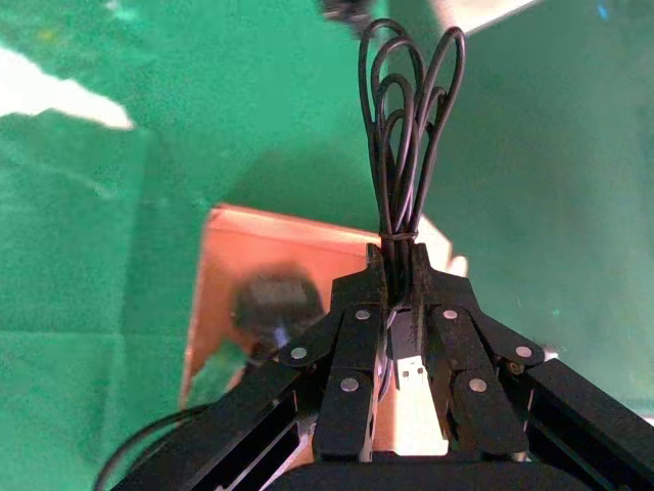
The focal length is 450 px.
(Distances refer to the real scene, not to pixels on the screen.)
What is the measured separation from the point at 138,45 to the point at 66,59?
64 millimetres

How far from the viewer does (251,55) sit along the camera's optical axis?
49.2 cm

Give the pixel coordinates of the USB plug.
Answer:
[409,369]

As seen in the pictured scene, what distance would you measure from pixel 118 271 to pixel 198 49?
240 millimetres

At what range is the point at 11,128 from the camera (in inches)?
14.77

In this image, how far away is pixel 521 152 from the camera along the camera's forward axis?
69.2cm

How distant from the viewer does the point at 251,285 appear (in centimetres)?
42.3

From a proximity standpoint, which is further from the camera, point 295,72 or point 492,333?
point 295,72

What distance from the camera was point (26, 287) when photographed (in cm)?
35.0

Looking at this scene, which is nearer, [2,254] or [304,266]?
[2,254]

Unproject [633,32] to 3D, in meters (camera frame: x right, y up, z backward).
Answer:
(0.744, 0.520, -1.018)

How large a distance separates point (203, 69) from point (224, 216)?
6.82 inches

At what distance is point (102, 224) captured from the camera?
38.5cm

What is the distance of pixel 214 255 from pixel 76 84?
7.39 inches

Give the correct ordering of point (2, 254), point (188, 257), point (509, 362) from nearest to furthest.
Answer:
point (509, 362) < point (2, 254) < point (188, 257)

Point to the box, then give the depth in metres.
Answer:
[238, 247], 0.427 metres

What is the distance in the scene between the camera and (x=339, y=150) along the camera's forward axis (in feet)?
1.678

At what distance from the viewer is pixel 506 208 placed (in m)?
0.652

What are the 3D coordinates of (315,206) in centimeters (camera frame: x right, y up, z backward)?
(-1.1, 4.2, -48.0)
